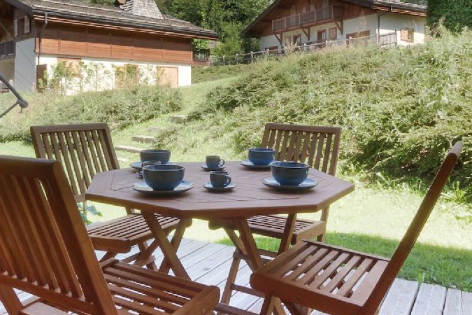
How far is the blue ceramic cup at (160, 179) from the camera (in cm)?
153.4
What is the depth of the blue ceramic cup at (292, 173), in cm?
162.9
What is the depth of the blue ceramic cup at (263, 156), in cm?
216.0
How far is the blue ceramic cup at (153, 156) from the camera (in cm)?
202.7
